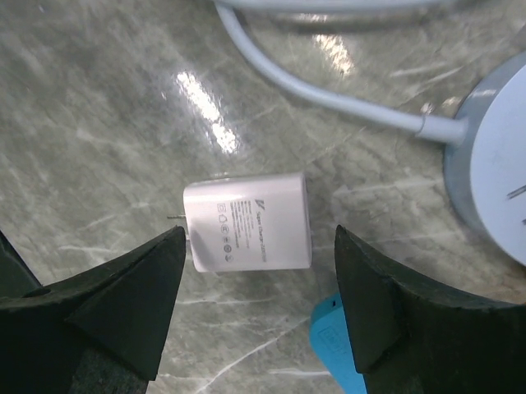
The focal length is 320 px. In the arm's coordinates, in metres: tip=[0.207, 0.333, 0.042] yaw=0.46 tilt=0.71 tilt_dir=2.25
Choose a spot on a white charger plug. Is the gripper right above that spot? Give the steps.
White charger plug: pixel (249, 225)
Spot straight below the gripper: (259, 233)
Gap right in the image ≈ -0.005 m
Gap up in the image ≈ 0.004 m
Image right, in the arm's axes = (cos(yaw), sin(yaw)) = (cos(0.46), sin(0.46)) = (0.896, 0.444)
Image up, in the arm's axes = (-sin(yaw), cos(yaw)) = (-0.444, 0.896)
Move = gap right * image right + gap up * image up = -0.005 * (0.896, 0.444) + 0.004 * (-0.444, 0.896) = (-0.006, 0.001) m
New position = tip + move = (0.207, 0.333) + (-0.006, 0.001) = (0.201, 0.334) m
Distance to move = sqrt((-0.006)^2 + 0.001^2) = 0.006 m
Lined up (within 0.02 m)? 0.006 < 0.02, so yes
